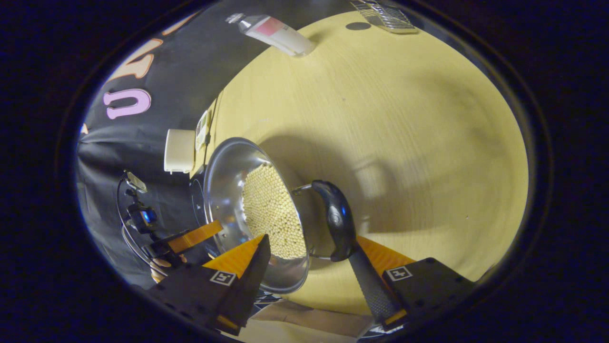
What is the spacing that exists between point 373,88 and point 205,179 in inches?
13.96

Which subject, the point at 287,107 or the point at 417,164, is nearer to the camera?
the point at 417,164

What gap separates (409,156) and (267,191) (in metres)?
0.224

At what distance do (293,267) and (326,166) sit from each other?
0.189 m

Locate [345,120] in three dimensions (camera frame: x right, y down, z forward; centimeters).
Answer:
(5.3, -8.1, 18.1)

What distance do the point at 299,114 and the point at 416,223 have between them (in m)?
0.238

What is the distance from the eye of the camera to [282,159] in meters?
0.247

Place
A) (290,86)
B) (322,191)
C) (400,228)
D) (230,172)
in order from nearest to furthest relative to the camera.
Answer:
(322,191) < (400,228) < (290,86) < (230,172)

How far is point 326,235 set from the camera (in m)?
0.194

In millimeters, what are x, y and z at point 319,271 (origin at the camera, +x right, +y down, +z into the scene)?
(24, 180, 205)

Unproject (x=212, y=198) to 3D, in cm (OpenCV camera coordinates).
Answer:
(-20.3, 5.9, 29.1)

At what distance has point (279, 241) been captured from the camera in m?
0.243

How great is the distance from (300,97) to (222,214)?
0.315 m

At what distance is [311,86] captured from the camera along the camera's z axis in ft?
0.688

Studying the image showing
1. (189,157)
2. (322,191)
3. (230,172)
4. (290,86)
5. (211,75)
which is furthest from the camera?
(189,157)

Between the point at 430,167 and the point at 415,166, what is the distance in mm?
19

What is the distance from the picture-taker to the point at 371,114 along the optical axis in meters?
0.160

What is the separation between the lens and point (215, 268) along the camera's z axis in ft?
0.238

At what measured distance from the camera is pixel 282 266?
0.224 m

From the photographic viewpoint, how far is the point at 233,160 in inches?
10.29

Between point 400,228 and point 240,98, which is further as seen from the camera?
point 240,98

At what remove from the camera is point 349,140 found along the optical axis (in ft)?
0.590

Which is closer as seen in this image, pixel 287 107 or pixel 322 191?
pixel 322 191
